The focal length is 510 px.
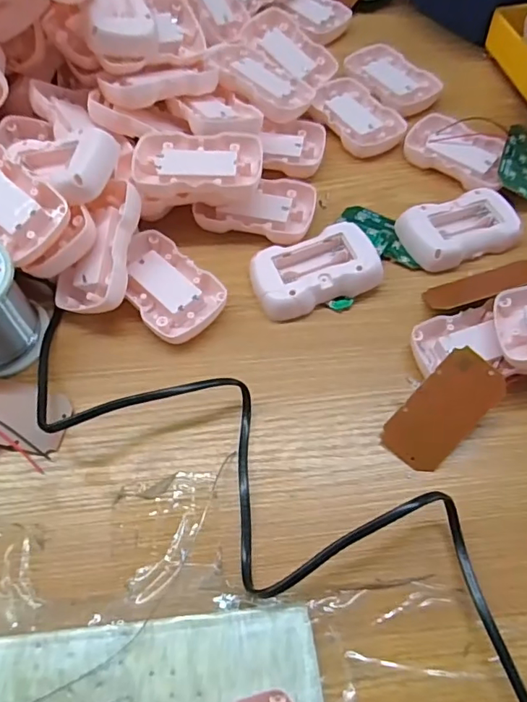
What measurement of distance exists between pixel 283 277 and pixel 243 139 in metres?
0.109

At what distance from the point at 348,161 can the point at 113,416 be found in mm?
282

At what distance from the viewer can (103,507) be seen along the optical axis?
28.1 centimetres

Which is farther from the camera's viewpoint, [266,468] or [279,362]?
[279,362]

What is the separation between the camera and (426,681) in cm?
23.9

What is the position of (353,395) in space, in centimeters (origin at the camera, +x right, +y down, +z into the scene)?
(5.7, 2.8, 31.7)

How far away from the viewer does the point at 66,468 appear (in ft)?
0.965

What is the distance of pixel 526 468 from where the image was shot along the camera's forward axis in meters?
0.290

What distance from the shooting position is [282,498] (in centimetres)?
28.4

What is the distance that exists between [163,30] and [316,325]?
0.273m

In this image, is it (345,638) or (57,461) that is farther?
(57,461)

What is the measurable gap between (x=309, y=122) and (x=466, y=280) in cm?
19.3

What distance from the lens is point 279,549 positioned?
0.269 m

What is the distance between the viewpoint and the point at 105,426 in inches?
12.05

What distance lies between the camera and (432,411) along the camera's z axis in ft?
0.972

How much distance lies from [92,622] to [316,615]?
4.36 inches

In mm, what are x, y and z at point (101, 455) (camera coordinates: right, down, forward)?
(-94, 61, 297)

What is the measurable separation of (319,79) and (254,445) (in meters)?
0.346

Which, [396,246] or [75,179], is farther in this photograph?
[396,246]

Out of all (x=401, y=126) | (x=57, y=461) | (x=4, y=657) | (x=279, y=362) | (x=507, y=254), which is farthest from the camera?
(x=401, y=126)

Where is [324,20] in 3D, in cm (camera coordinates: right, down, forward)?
(6.2, -33.1, 51.4)

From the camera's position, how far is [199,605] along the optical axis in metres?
0.255

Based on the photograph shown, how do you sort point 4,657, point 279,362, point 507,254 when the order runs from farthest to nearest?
point 507,254
point 279,362
point 4,657
